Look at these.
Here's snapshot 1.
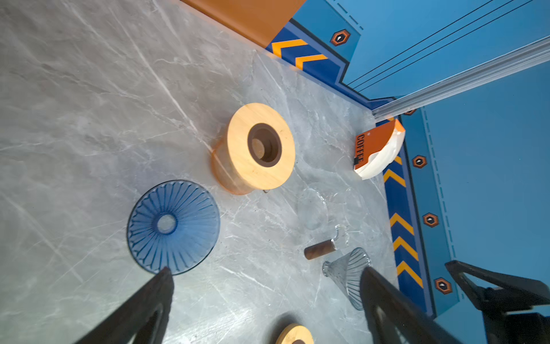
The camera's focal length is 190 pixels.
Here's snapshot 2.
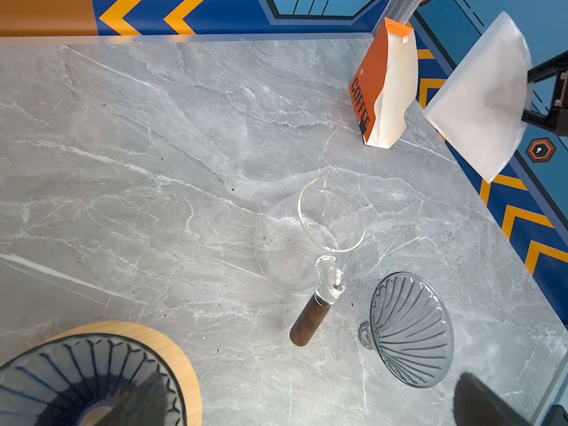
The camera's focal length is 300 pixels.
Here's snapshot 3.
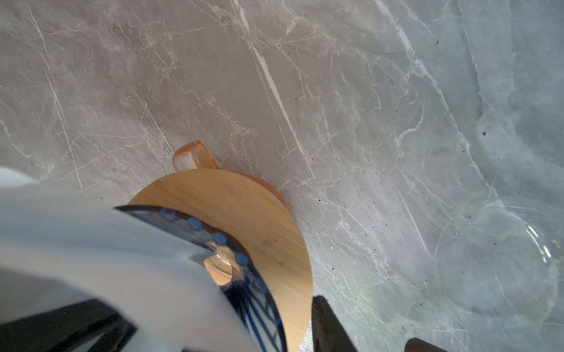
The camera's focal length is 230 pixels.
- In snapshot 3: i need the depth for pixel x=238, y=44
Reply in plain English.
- In camera coordinates, pixel x=238, y=44 has a depth of 0.22 m.
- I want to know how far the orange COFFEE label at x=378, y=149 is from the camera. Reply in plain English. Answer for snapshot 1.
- The depth at the orange COFFEE label at x=378, y=149 is 0.57 m.
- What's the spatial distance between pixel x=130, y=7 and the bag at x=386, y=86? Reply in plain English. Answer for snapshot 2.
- In the real scene, pixel x=130, y=7 and the bag at x=386, y=86 are separated by 0.38 m, point to point.
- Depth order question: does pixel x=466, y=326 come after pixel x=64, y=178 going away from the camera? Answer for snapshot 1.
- Yes.
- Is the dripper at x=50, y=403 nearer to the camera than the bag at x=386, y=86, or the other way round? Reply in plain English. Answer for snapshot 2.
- Weighing the bag at x=386, y=86 against the dripper at x=50, y=403 for camera distance, the nearer is the dripper.
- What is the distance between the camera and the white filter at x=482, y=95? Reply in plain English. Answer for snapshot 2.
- Measured from the camera, the white filter at x=482, y=95 is 0.29 m away.
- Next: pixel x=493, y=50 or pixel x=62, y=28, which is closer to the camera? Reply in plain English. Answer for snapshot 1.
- Weighing pixel x=493, y=50 against pixel x=62, y=28 for camera distance, the nearer is pixel x=62, y=28.
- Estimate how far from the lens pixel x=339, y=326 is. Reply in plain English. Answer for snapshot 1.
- Pixel x=339, y=326 lies at roughly 0.46 m from the camera.
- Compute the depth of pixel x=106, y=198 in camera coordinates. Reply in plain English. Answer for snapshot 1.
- Judging by eye, pixel x=106, y=198 is 0.24 m from the camera.
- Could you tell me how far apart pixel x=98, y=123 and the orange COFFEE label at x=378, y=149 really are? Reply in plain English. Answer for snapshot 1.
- The straight-line distance between pixel x=98, y=123 and the orange COFFEE label at x=378, y=149 is 0.63 m.
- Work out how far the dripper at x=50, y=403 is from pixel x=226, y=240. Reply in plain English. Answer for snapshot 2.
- The segment joining the dripper at x=50, y=403 and pixel x=226, y=240 has a length of 0.21 m.
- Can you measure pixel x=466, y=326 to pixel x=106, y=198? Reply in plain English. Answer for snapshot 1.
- The distance of pixel x=466, y=326 from pixel x=106, y=198 is about 0.97 m.
